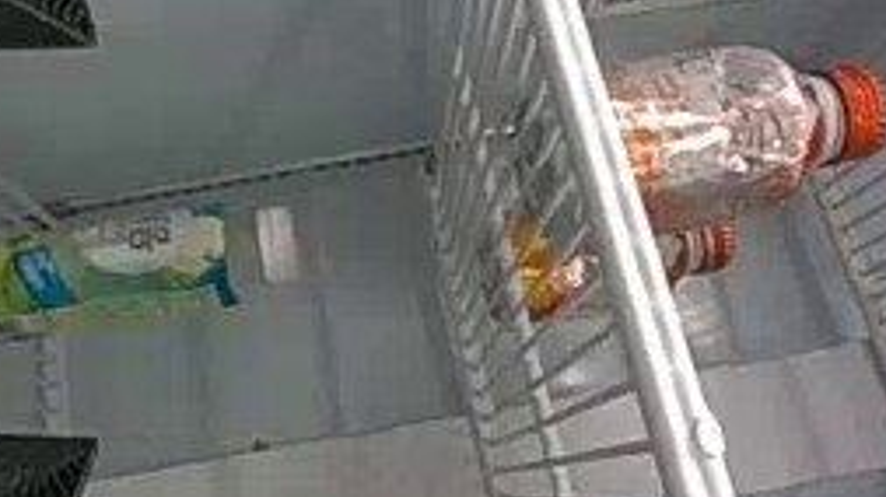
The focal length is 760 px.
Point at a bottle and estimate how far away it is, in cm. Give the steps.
Location: (733, 124)
Opposite edges: (738, 47), (773, 204)
Apparent size = √((773 - 738)² + (204 - 47)²) = 161 px
Real size ≈ 5.9 cm
Depth = focal length · real size / apparent size = 760 · 5.9 / 161 = 27.9 cm
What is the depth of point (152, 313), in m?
0.39
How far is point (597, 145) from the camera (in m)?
0.21
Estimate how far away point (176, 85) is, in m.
0.43
